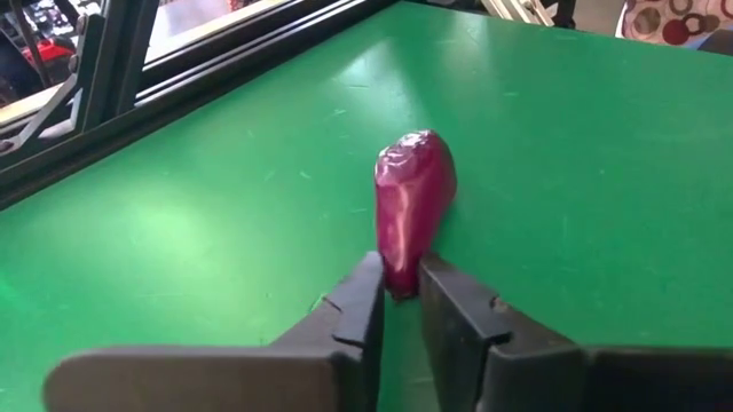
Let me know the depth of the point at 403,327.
4.0 inches
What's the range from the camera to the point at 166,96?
8.5 inches
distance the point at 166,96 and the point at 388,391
8.2 inches
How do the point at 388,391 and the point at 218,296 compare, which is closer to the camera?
The point at 388,391
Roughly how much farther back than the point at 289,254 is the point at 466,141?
1.0 inches
